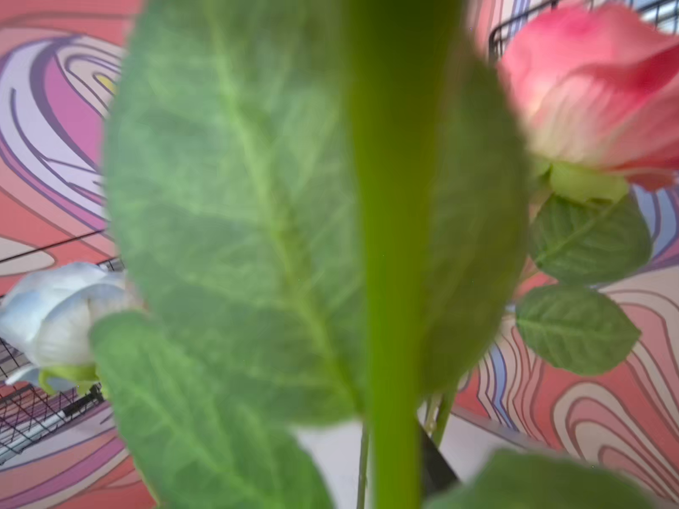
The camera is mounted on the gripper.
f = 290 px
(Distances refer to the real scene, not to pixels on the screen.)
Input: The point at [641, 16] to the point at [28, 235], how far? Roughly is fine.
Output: 57 centimetres.
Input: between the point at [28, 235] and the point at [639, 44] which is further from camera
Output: The point at [28, 235].
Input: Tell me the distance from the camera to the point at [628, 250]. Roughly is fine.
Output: 12 centimetres.
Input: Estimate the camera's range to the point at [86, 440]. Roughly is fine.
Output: 40 centimetres.
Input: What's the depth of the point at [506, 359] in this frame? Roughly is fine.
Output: 44 centimetres.
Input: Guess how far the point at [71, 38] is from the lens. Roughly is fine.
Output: 37 centimetres.
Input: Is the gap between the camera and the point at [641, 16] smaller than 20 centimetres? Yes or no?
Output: Yes.
